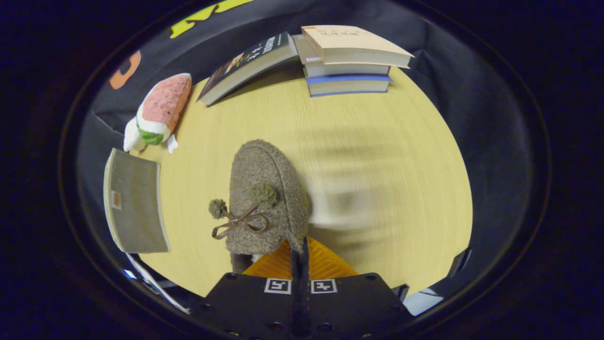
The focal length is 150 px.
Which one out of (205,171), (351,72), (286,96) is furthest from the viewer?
(286,96)

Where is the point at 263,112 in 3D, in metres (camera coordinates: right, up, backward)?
(-0.082, 0.132, -0.261)

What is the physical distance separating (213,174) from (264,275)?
0.738 feet

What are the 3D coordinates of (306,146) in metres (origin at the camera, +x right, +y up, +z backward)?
(0.000, 0.046, -0.228)

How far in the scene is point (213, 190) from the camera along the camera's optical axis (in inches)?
8.85

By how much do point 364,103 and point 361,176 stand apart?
158mm

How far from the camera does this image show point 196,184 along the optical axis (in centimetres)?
23.4

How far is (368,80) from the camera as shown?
20.3 centimetres

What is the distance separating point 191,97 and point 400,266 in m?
0.726

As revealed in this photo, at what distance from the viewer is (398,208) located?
0.591 ft

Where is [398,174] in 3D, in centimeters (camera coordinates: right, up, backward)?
(13.6, -0.4, -19.5)

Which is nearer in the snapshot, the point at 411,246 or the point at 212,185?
the point at 411,246

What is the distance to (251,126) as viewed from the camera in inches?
10.04

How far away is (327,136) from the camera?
0.228 m

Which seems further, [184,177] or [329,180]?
[184,177]

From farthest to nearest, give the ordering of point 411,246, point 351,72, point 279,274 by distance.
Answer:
1. point 351,72
2. point 411,246
3. point 279,274

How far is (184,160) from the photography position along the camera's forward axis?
25.8 centimetres

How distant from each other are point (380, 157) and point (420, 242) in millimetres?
170

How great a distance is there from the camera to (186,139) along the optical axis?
10.91 inches

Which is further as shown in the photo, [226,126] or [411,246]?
[226,126]

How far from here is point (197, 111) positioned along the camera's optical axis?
0.302 m

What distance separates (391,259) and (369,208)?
0.099m

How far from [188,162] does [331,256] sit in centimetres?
33.1
